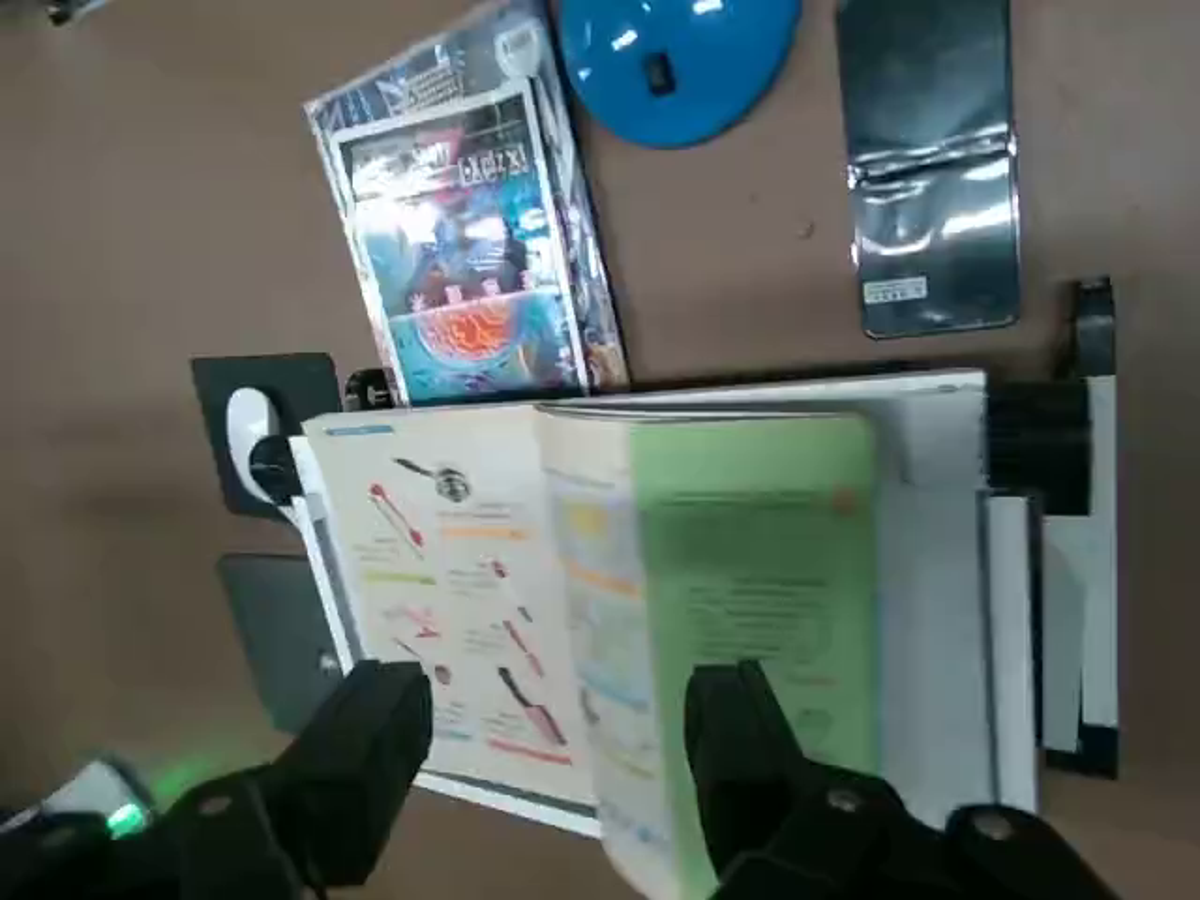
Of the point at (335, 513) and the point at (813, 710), the point at (335, 513) is lower.
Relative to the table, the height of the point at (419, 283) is 35 millimetres.
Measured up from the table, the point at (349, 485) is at 130 millimetres.
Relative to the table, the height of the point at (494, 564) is 126 millimetres.
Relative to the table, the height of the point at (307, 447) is 128 millimetres.
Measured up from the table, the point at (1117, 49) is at 0 millimetres.
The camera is 411 millimetres above the table.
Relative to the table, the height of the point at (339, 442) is 132 millimetres.
